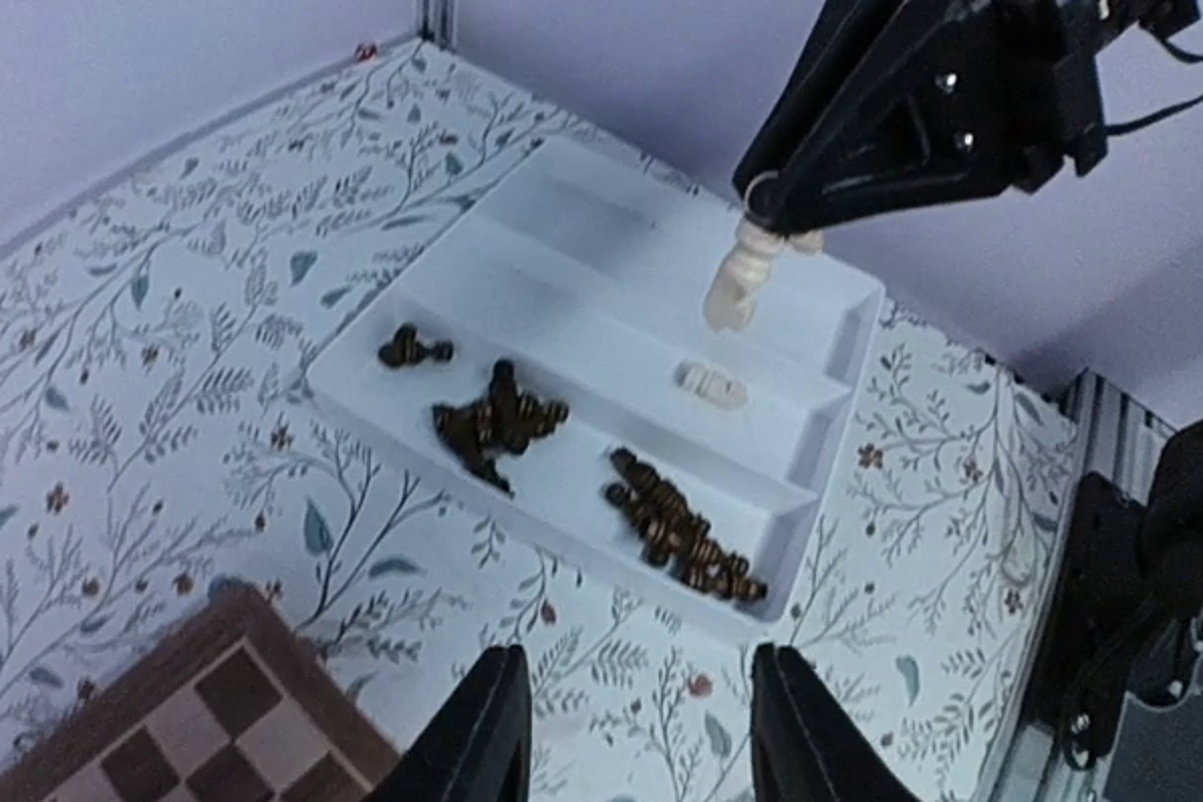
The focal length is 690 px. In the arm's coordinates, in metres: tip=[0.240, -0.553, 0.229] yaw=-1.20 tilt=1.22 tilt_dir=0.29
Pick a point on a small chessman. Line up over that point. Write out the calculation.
Small chessman: at (670, 528)
Going straight down, the gripper lands at: (539, 792)
Offset right in the image ~ 0.055 m
Offset up in the image ~ 0.127 m
Image right, in the arm's axes = (cos(yaw), sin(yaw)) = (cos(-1.20), sin(-1.20)) = (0.362, -0.932)
Image up, in the arm's axes = (-sin(yaw), cos(yaw)) = (0.932, 0.362)
Move = offset right * image right + offset up * image up = 0.055 * (0.362, -0.932) + 0.127 * (0.932, 0.362) = (0.138, -0.005) m
New position = tip + move = (0.240, -0.553) + (0.138, -0.005) = (0.378, -0.558) m
Length of the move = sqrt(0.138**2 + (-0.005)**2) = 0.138 m
Lined up to begin with (within 0.02 m)? 0.138 >= 0.02, so no
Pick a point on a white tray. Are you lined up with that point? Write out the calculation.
White tray: at (575, 273)
Going straight down, the gripper lands at: (539, 792)
Offset right in the image ~ -0.003 m
Offset up in the image ~ 0.290 m
Image right, in the arm's axes = (cos(yaw), sin(yaw)) = (cos(-1.20), sin(-1.20)) = (0.362, -0.932)
Image up, in the arm's axes = (-sin(yaw), cos(yaw)) = (0.932, 0.362)
Move = offset right * image right + offset up * image up = -0.003 * (0.362, -0.932) + 0.290 * (0.932, 0.362) = (0.269, 0.108) m
New position = tip + move = (0.240, -0.553) + (0.269, 0.108) = (0.509, -0.445) m
Length of the move = sqrt(0.269**2 + 0.108**2) = 0.290 m
Lined up (within 0.02 m)? 0.290 >= 0.02, so no
